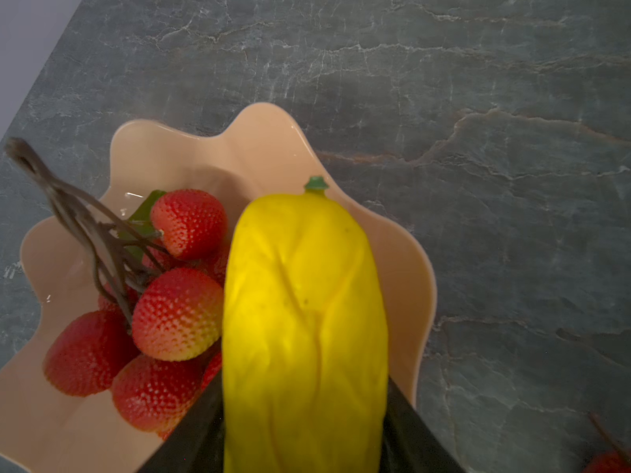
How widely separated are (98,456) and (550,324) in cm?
26.7

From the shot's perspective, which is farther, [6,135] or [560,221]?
[6,135]

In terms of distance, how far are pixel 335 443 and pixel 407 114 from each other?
182 millimetres

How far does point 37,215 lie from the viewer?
0.888ft

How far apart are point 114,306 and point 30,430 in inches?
4.17

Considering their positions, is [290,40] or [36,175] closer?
[36,175]

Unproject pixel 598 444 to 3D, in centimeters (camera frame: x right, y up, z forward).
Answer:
(12.9, -9.0, 13.3)

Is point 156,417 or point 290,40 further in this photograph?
point 290,40

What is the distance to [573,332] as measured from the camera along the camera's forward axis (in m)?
0.142

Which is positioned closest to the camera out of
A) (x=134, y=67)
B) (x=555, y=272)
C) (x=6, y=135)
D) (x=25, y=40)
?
(x=555, y=272)

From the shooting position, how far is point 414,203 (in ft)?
0.565

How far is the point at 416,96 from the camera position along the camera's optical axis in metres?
0.184

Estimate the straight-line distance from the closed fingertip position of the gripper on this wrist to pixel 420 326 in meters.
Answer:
0.049

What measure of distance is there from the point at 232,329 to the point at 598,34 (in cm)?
24.9

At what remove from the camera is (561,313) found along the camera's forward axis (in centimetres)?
14.5

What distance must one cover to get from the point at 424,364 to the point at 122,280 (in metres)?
0.163

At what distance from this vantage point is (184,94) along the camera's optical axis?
244 millimetres

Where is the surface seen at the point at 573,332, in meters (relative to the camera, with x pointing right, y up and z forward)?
(0.128, -0.045, 0.142)

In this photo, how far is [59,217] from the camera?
0.344ft

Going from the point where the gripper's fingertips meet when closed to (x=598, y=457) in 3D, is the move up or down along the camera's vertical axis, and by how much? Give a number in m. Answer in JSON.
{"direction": "down", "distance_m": 0.047}

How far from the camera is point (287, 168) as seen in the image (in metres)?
0.142

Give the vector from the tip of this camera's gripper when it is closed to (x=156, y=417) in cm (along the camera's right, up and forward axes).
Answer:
(-6.4, -2.8, 2.1)

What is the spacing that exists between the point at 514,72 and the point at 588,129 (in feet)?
0.168

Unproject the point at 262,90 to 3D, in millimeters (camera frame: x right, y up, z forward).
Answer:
(-45, 116, 220)

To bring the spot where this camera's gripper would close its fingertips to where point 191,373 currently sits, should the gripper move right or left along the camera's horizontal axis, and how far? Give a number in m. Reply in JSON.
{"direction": "left", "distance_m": 0.052}

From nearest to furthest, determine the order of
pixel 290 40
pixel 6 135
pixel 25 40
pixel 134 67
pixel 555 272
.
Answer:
pixel 555 272 < pixel 290 40 < pixel 134 67 < pixel 6 135 < pixel 25 40

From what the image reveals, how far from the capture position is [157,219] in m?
0.133
